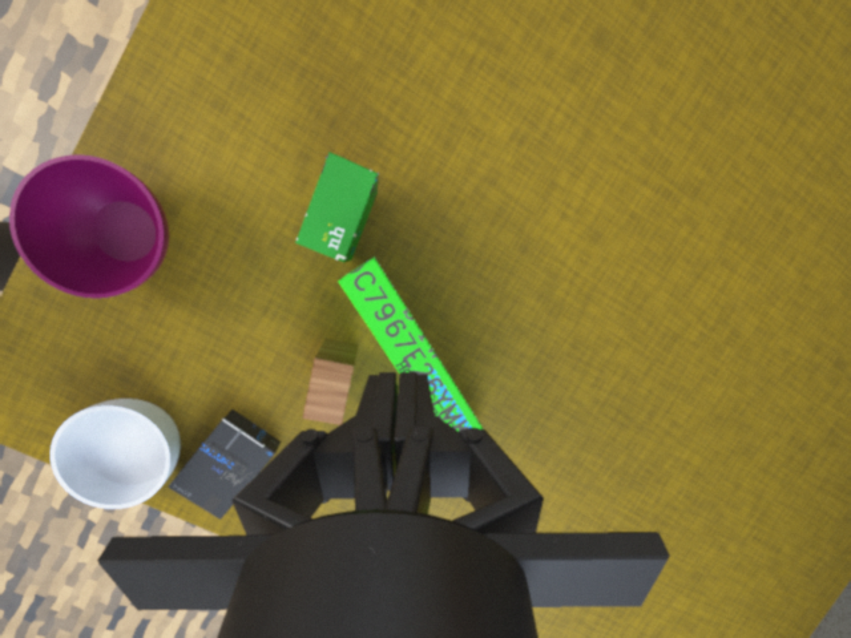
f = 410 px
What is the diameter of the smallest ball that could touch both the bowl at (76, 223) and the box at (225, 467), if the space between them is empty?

Approximately 123 millimeters.

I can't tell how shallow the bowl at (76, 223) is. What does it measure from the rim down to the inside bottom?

Approximately 43 millimeters.

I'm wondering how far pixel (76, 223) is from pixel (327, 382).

Approximately 233 millimeters.

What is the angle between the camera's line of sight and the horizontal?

Approximately 79 degrees.

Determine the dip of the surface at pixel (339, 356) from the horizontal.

Approximately 89 degrees.

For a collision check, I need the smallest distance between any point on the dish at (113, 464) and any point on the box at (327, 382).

Approximately 119 millimeters.

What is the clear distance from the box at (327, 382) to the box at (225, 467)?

Approximately 60 millimeters.

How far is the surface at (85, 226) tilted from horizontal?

Approximately 45 degrees.

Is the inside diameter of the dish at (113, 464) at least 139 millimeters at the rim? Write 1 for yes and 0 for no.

0

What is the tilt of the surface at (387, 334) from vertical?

Approximately 90 degrees.

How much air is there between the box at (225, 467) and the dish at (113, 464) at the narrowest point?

Approximately 4 millimeters.

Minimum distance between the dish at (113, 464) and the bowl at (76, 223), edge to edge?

Approximately 89 millimeters.

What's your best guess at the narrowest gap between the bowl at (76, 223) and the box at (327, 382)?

Approximately 131 millimeters.

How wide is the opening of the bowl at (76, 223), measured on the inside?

Approximately 93 millimeters.

